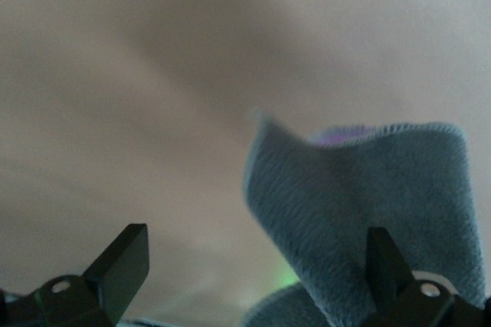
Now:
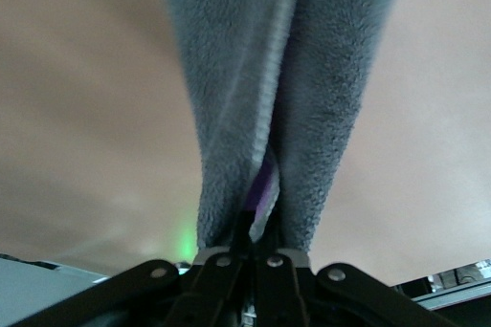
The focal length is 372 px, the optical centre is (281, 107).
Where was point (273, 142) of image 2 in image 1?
moved
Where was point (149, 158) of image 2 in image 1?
[226, 183]
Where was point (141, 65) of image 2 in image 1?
[193, 59]
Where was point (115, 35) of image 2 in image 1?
[157, 24]
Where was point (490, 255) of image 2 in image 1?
out of view
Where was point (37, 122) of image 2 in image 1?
[99, 152]
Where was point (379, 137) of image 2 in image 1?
out of view
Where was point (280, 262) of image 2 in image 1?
on the gripper
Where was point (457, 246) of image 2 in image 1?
out of view
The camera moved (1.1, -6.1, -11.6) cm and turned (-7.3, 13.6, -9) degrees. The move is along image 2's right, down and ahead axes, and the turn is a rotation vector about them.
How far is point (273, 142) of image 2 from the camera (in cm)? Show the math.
In image 1: it moved, so can't triangulate
Depth ≈ 17.2 cm
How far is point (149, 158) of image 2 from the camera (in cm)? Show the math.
In image 1: (226, 183)
Lens distortion: small
With the camera's turn undone = (226, 183) rotated by (7.3, -13.6, 9) degrees = (124, 121)
Disparity in y = 121 - 158 = -37 px
Pixels from centre = 121 - 107 = 14 px
Depth = (focal length · move down - pixels from centre · move ahead) / disparity = (372 · (-6.1) - 14 · (-11.6)) / (-37) = (-2269.2 - (-162.4)) / (-37) = -2106.8 / (-37) = 56.9 cm
